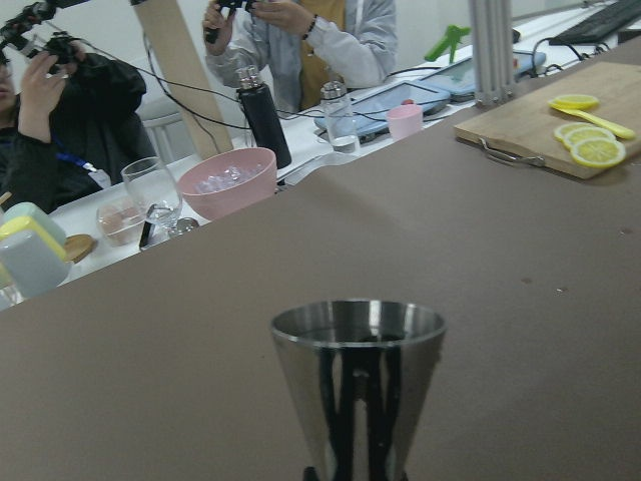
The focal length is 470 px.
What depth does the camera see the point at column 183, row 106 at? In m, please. 1.18 m
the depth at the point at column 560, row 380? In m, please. 0.34 m
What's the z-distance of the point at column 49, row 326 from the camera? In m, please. 0.57 m
